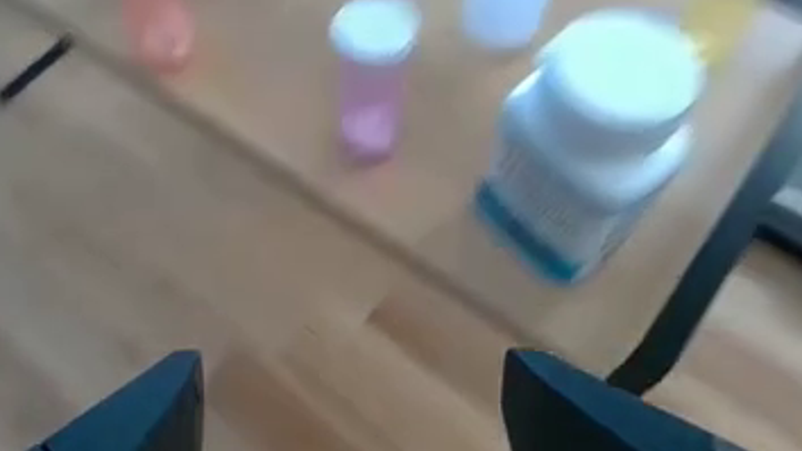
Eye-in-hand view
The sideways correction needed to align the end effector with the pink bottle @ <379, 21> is 16 mm right.
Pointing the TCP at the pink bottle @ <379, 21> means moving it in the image up.
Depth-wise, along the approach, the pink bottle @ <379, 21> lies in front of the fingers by 149 mm.
